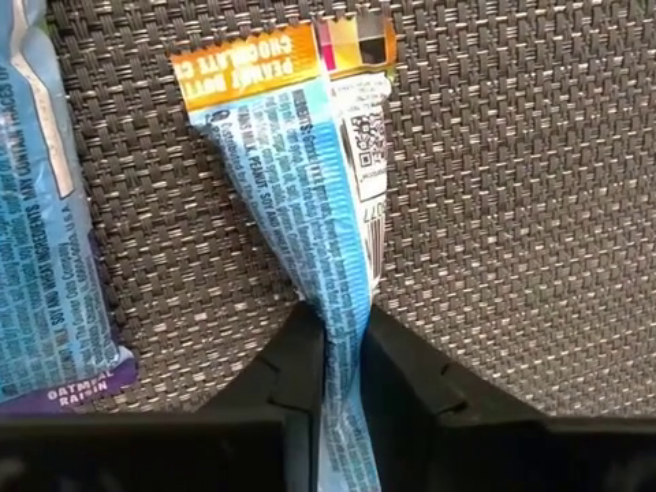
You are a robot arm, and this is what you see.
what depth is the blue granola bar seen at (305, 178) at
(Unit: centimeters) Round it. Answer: Around 10cm
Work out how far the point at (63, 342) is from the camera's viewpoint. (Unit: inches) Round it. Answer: Around 4in
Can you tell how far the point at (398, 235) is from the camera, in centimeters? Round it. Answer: Around 13cm
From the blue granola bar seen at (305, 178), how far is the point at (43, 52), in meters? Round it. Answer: Around 0.05m
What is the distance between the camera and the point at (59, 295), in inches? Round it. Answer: Around 4in
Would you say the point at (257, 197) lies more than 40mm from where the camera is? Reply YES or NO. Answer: YES
